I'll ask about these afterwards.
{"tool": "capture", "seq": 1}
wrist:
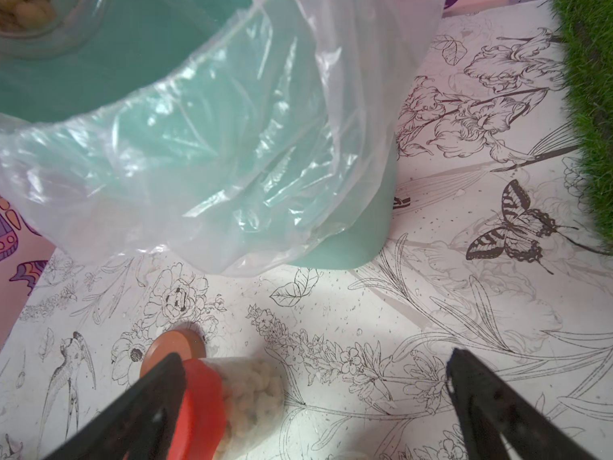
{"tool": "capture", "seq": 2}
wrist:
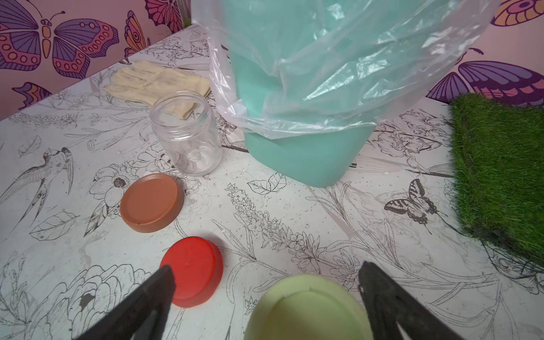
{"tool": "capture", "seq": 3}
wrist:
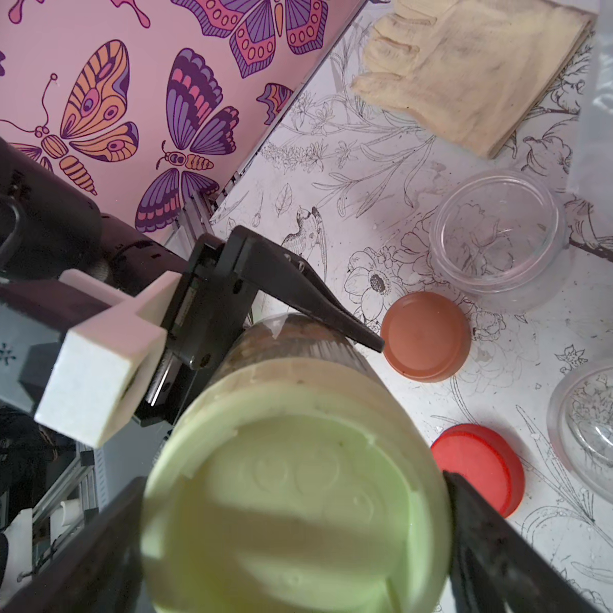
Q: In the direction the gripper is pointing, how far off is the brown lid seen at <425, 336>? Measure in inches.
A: 8.7
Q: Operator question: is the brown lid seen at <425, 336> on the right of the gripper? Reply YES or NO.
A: YES
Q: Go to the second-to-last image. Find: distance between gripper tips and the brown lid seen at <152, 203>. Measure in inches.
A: 9.7
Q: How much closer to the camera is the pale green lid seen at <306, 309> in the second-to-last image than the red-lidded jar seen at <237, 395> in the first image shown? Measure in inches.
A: 3.8
